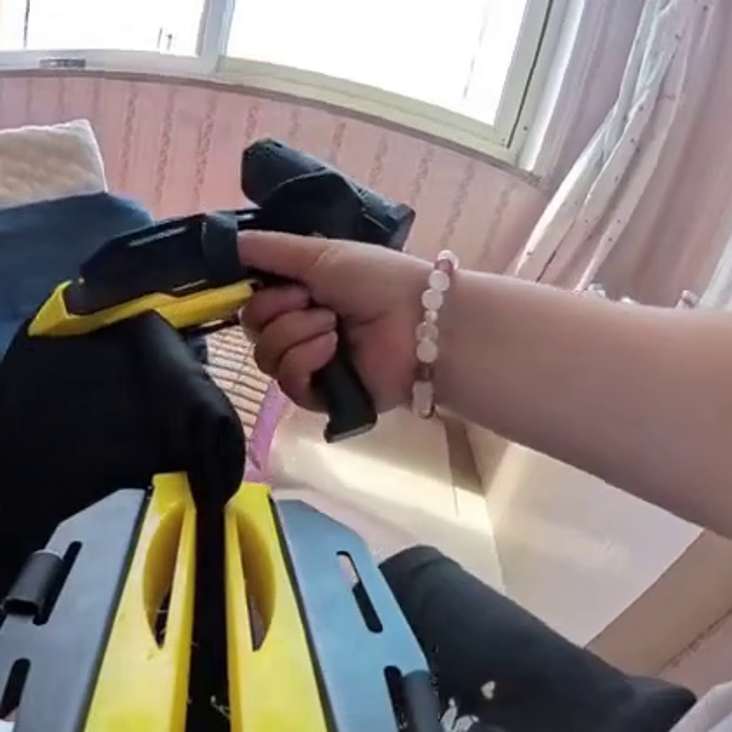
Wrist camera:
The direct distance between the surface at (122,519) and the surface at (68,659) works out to four centimetres.
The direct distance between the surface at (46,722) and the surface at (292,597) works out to five centimetres.
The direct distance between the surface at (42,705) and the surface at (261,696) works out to three centimetres.
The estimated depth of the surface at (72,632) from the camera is six centimetres.
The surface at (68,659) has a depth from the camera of five centimetres.
